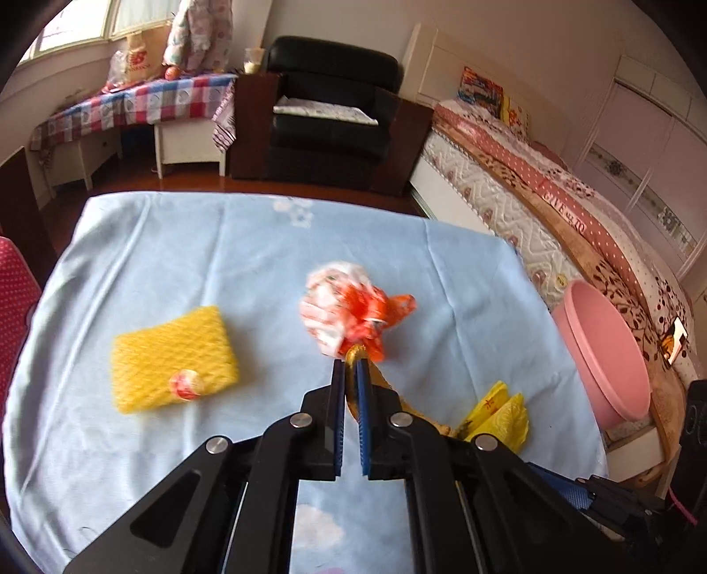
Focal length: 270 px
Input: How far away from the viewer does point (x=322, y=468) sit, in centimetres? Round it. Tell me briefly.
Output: Seen from the camera, point (x=322, y=468) lies at a depth of 6 centimetres.
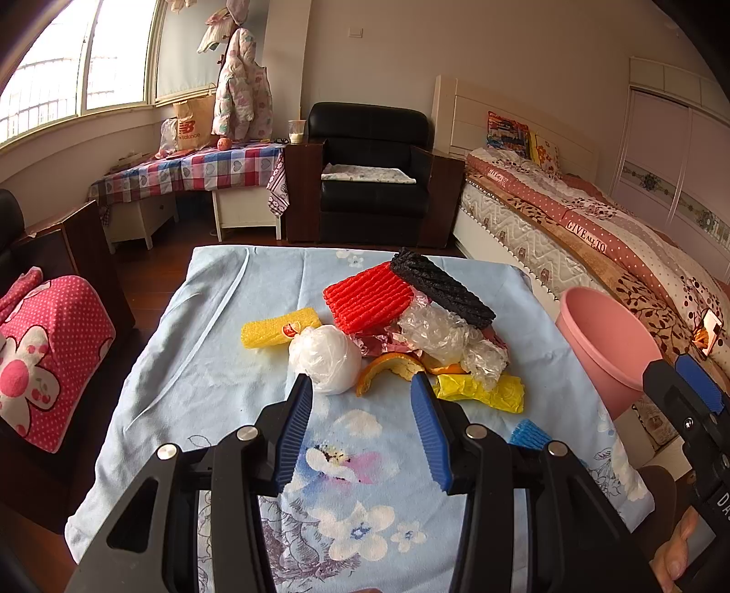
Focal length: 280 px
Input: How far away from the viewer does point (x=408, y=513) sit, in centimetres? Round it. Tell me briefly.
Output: Seen from the camera, point (x=408, y=513) lies at a depth of 16 centimetres.
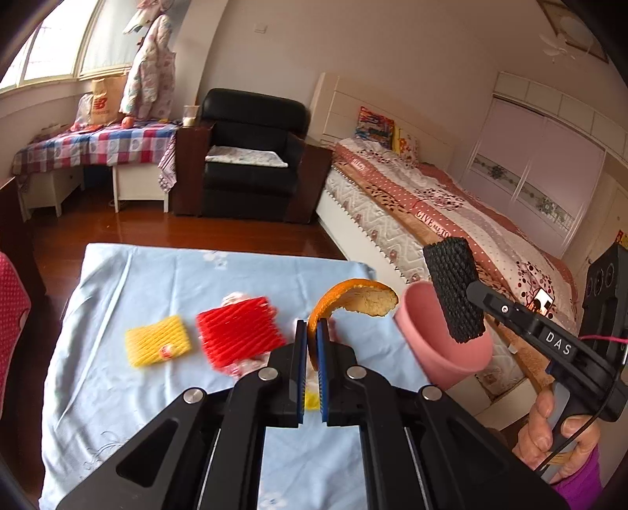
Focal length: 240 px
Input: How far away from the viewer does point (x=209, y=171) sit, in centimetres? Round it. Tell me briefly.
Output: Seen from the camera, point (x=209, y=171) lies at a depth of 116 centimetres.
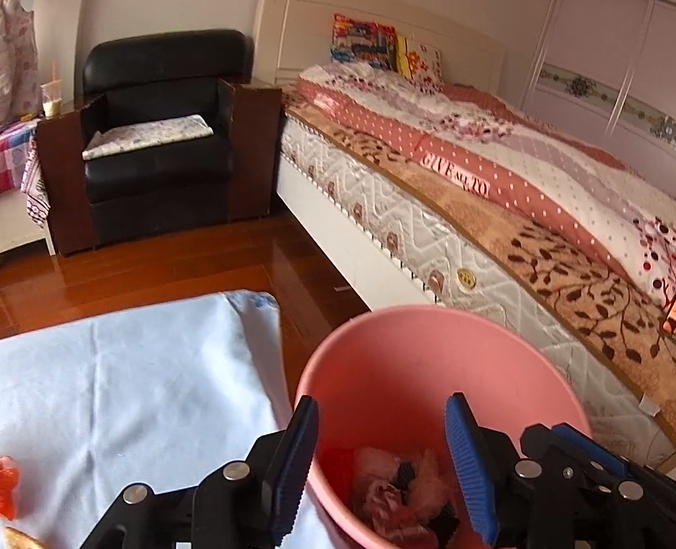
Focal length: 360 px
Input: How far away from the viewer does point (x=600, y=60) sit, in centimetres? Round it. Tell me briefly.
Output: Seen from the camera, point (x=600, y=60) lies at a depth of 183 centimetres.
